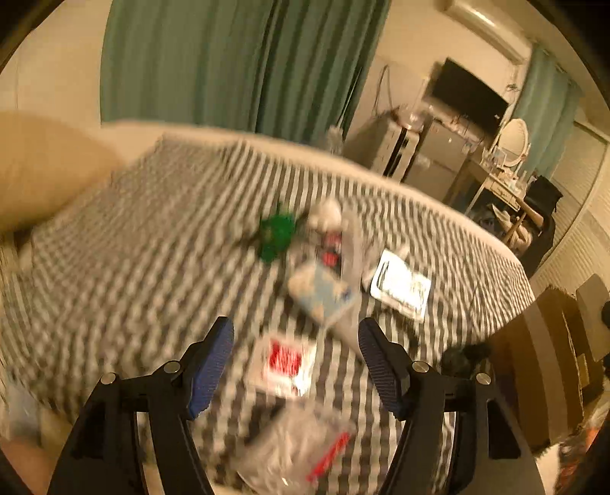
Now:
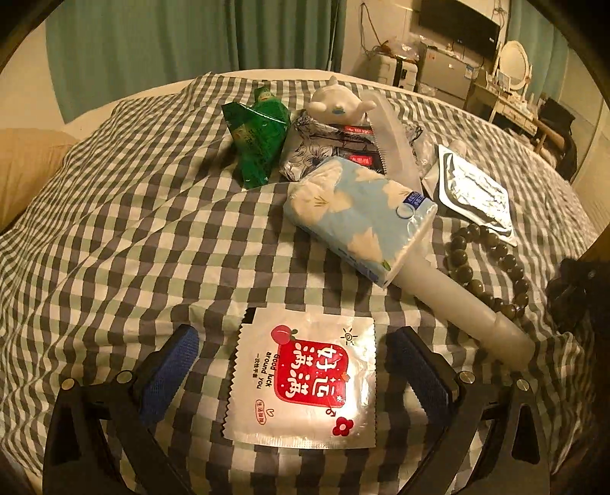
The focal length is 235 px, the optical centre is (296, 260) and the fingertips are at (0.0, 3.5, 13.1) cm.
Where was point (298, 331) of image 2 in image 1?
[281, 343]
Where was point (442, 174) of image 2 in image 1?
[377, 275]
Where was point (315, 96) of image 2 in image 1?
[314, 206]
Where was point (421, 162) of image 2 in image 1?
[366, 264]
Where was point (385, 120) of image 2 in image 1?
[352, 236]
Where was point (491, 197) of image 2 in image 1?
[411, 289]
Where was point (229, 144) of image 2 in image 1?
[255, 229]
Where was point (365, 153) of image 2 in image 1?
[333, 255]
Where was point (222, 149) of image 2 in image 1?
[251, 232]
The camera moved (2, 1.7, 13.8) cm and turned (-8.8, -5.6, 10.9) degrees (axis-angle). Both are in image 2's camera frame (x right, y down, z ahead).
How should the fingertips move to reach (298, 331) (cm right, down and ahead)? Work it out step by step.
In image 1: (281, 343)
Lens distortion: too large to triangulate
Estimated depth ≈ 10.4 cm
Right of the camera = (x - centre x) * depth / focal length = (298 - 296) * 10.4 / 235 = 0.1 cm
Down from the camera = (y - centre y) * depth / focal length = (331 - 260) * 10.4 / 235 = 3.1 cm
From the fingertips = (right, down, depth) - fingertips = (0.1, 3.1, 10.4) - (0.0, 3.5, 13.1) = (0.1, -0.4, -2.7) cm
If I closed now, would that point be between the fingertips? yes
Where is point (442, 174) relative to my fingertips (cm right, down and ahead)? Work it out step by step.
In image 1: (377, 275)
Lens distortion: too large to triangulate
Estimated depth ≈ 15.0 cm
Right of the camera ≈ 11.5 cm
Down from the camera ≈ -6.8 cm
From the fingertips = (right, down, depth) - fingertips = (11.5, -6.8, 15.0) - (0.0, 3.5, 13.1) = (11.5, -10.3, 1.9) cm
If I closed now, would that point be between the fingertips? no
